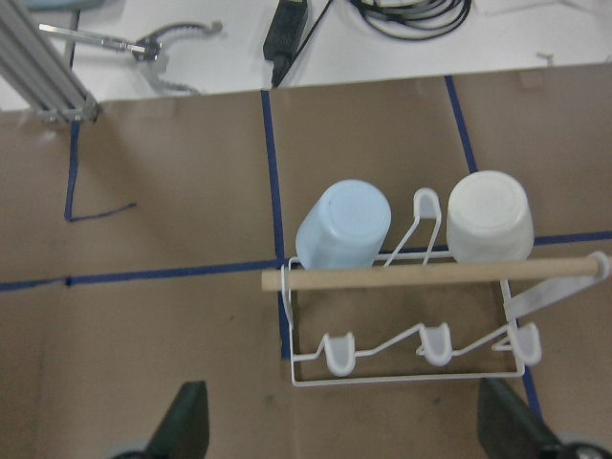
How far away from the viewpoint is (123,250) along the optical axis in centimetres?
49.7

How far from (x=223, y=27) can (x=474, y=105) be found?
0.409m

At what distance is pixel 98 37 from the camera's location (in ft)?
2.174

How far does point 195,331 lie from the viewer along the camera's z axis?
0.464m

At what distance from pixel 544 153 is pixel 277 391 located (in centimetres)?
41.1

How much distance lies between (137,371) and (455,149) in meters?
0.432

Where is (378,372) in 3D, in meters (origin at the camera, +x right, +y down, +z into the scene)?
(0.070, 0.143, 0.446)

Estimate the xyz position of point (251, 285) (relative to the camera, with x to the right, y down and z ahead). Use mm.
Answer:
(-62, 60, 480)

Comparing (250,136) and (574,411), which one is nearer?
(574,411)

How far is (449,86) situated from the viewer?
565mm

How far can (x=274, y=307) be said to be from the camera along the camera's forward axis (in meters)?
0.471

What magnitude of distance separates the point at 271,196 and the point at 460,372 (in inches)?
10.87

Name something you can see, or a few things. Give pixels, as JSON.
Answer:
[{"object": "rack", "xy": [412, 344]}]

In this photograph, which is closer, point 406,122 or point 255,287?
point 255,287

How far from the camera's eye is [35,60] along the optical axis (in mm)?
459

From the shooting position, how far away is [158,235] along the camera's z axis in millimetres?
502

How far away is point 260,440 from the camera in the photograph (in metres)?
0.427

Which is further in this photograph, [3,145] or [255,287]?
[3,145]
